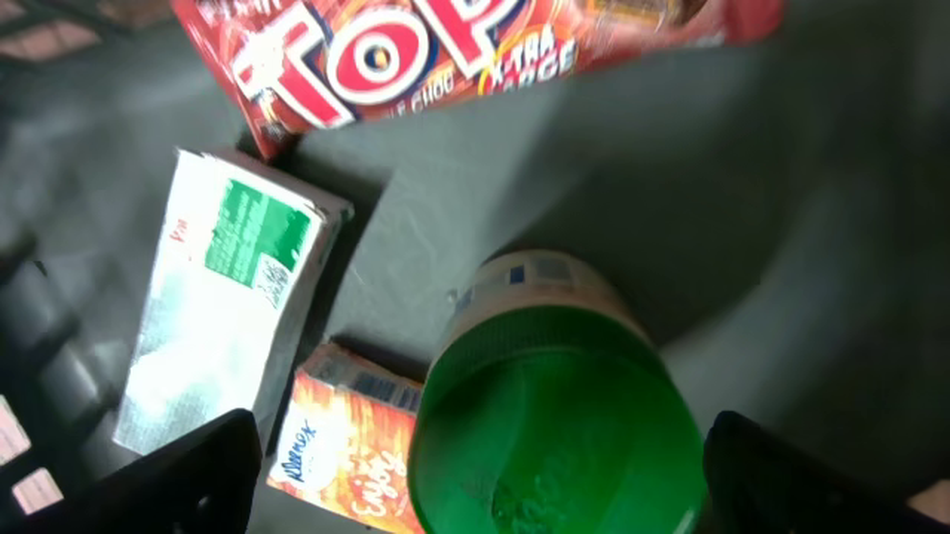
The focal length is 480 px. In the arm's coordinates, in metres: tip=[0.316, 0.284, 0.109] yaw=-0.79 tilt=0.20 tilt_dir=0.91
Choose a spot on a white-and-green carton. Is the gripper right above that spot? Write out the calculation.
White-and-green carton: at (253, 221)
Going straight down, the gripper lands at: (476, 414)
Gap right in the image: about -0.074 m
Gap up in the image: about 0.031 m
Image right, in the arm's axes = (cos(yaw), sin(yaw)) = (cos(-0.79), sin(-0.79)) = (0.704, -0.710)
Image up, in the arm's axes = (-sin(yaw), cos(yaw)) = (0.710, 0.704)
Move = gap right * image right + gap up * image up = -0.074 * (0.704, -0.710) + 0.031 * (0.710, 0.704) = (-0.030, 0.074) m
New position = tip + move = (0.316, 0.284) + (-0.030, 0.074) = (0.286, 0.358) m
Length of the move = sqrt((-0.030)^2 + 0.074^2) = 0.080 m
Lined up (within 0.02 m)? 0.080 >= 0.02, so no
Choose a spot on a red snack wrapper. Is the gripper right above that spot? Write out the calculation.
Red snack wrapper: at (321, 64)
Going straight down, the gripper lands at: (476, 414)
Gap right in the image: about -0.048 m
Gap up in the image: about 0.079 m
Image right, in the arm's axes = (cos(yaw), sin(yaw)) = (cos(-0.79), sin(-0.79)) = (0.704, -0.710)
Image up, in the arm's axes = (-sin(yaw), cos(yaw)) = (0.710, 0.704)
Move = gap right * image right + gap up * image up = -0.048 * (0.704, -0.710) + 0.079 * (0.710, 0.704) = (0.022, 0.090) m
New position = tip + move = (0.316, 0.284) + (0.022, 0.090) = (0.338, 0.374) m
Length of the move = sqrt(0.022^2 + 0.090^2) = 0.093 m
Lined up (within 0.02 m)? 0.093 >= 0.02, so no
